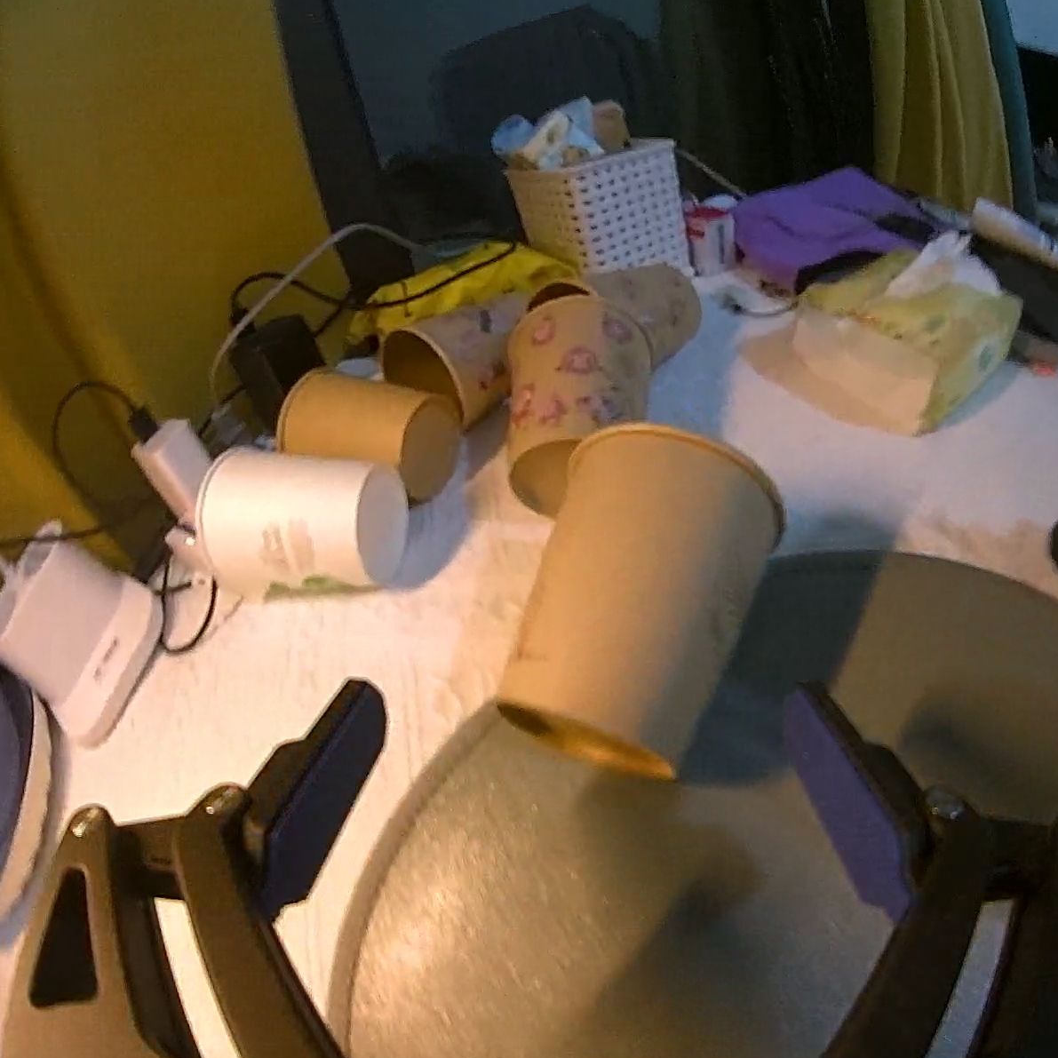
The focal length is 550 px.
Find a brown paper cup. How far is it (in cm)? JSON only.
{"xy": [669, 528], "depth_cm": 13.5}
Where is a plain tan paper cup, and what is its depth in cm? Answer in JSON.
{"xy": [659, 295], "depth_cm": 26.4}
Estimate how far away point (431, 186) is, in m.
0.371
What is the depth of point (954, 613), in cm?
16.0
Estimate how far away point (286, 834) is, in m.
0.067
